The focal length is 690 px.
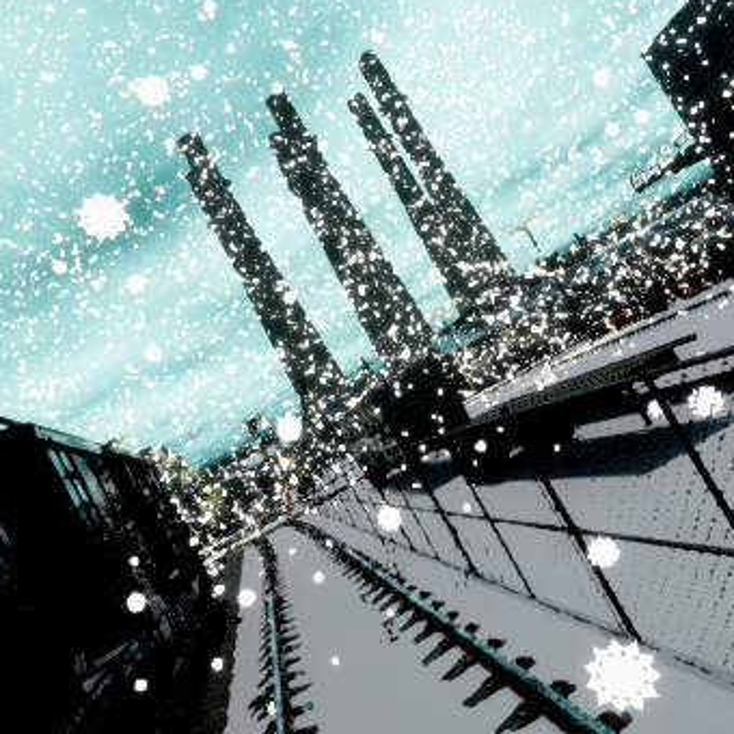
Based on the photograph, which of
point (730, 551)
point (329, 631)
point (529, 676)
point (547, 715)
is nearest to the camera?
point (730, 551)

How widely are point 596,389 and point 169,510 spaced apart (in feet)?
56.6

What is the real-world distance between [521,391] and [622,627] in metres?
41.3

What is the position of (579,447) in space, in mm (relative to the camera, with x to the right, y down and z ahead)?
(5169, 2027, 17210)

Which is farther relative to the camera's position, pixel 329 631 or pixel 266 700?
pixel 329 631

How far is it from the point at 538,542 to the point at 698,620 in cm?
453

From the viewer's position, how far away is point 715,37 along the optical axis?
4134 cm

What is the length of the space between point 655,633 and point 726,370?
10.1 meters

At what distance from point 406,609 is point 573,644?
389 cm

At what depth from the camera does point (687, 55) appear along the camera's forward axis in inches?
1709

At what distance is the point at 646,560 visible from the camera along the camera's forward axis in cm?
743

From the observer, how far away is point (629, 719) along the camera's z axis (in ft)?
14.5

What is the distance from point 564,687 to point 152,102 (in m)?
4.83

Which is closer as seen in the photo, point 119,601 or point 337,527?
point 119,601

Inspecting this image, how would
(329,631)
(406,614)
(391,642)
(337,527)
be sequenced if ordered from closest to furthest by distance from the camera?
(391,642), (406,614), (329,631), (337,527)

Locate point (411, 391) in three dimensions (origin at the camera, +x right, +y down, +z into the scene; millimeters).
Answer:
(1494, 924, 24283)

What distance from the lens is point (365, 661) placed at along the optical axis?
8.35 meters

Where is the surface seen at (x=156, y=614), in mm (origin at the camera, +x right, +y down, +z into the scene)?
(-3548, 4169, 11273)

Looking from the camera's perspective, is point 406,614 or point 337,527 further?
point 337,527

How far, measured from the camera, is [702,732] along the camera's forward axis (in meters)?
3.98

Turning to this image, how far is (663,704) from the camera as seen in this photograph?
444 centimetres

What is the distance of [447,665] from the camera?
6895 millimetres

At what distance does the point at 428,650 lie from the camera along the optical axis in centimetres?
761
